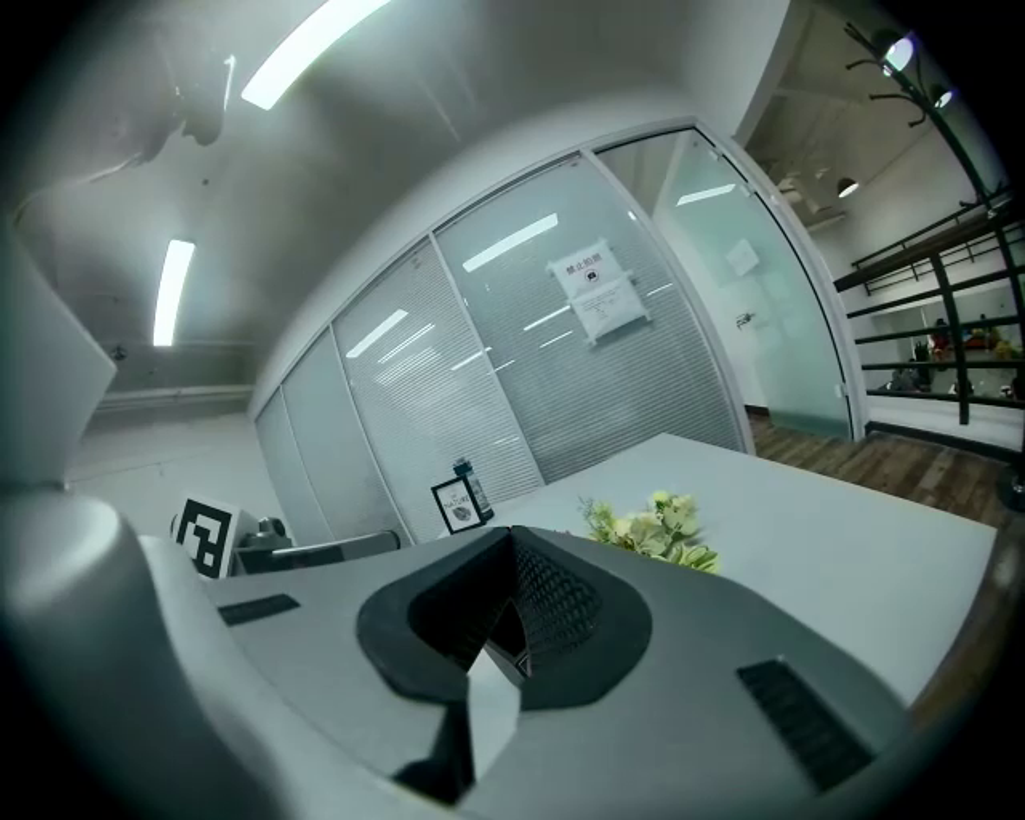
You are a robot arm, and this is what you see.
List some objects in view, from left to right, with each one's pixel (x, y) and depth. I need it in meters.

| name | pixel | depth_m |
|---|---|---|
| black framed sign | [460, 510] | 0.860 |
| ceiling light | [550, 221] | 1.164 |
| white paper notice | [591, 268] | 1.121 |
| white paper notice | [610, 306] | 1.115 |
| green and white flowers | [668, 529] | 0.342 |

